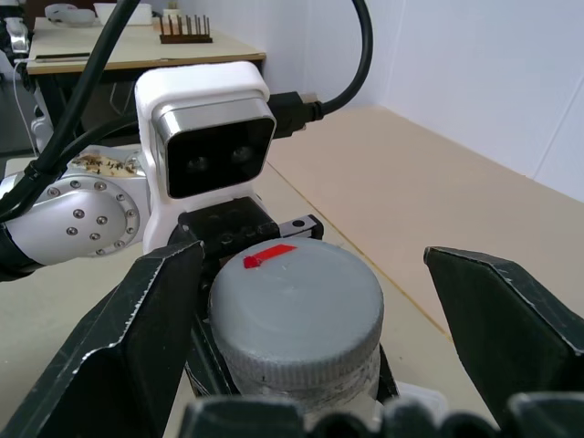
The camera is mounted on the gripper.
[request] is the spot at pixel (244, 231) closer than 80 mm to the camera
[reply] No
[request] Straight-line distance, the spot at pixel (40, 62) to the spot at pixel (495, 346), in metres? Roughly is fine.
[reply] Roughly 1.21 m in a straight line.
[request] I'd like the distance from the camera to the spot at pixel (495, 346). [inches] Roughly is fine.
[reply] Maybe 3 in.
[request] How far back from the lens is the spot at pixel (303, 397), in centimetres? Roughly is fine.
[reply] The spot at pixel (303, 397) sits about 8 cm away.
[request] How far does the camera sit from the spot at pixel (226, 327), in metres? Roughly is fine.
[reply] Looks like 0.09 m.
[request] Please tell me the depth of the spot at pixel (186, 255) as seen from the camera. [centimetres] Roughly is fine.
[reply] 9 cm.
